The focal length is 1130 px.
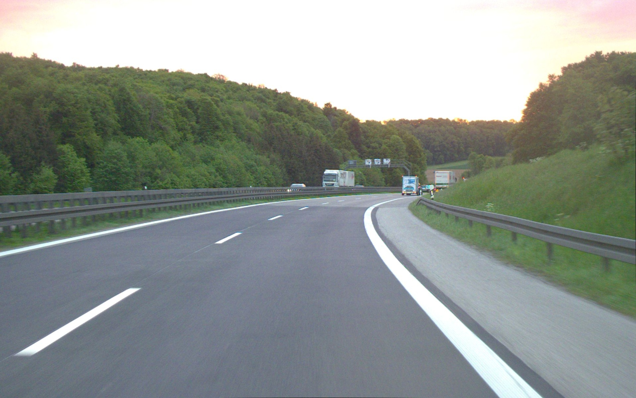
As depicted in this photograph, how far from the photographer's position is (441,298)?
15.0 meters

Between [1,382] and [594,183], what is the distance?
95.7ft

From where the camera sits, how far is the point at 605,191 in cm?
3363

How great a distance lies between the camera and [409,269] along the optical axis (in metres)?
19.8

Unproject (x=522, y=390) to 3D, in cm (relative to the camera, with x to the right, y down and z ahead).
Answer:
(154, 144, 845)

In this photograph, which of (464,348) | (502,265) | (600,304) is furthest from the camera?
(502,265)

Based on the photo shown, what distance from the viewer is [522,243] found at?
23.6 meters

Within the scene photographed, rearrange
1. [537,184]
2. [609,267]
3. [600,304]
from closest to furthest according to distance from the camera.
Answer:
[600,304] → [609,267] → [537,184]

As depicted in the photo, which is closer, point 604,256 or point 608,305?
point 608,305

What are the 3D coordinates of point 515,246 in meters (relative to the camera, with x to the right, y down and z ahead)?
(4.14, 1.07, 23.59)

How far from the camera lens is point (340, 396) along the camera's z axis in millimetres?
8123

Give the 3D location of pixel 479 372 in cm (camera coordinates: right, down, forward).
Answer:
(132, 143, 918)

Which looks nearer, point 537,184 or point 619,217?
point 619,217

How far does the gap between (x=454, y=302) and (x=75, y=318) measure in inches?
191

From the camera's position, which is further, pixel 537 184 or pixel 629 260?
pixel 537 184

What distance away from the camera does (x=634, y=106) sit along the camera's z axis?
1348 inches

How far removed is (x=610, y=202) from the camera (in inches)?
1255

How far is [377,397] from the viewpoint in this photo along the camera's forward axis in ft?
26.7

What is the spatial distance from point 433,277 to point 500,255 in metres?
5.70

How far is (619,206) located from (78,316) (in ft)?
66.5

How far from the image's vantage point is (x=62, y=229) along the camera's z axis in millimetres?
32129

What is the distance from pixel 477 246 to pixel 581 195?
31.7ft

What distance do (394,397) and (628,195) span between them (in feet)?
78.3
